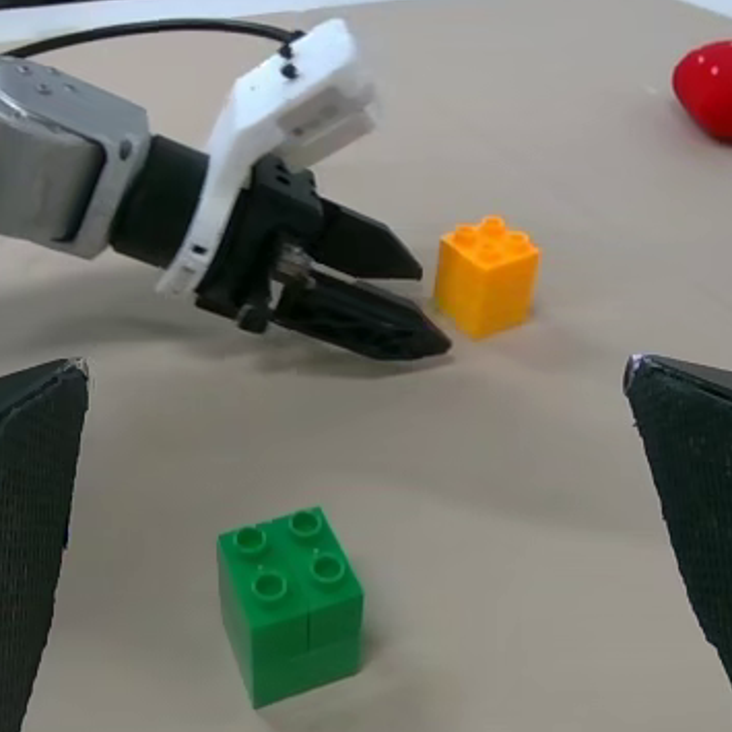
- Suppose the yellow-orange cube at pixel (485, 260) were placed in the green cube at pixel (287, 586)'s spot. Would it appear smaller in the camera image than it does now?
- no
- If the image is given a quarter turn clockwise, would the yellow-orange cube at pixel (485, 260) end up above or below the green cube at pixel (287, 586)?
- below
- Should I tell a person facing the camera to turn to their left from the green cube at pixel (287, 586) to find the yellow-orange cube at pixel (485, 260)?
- yes
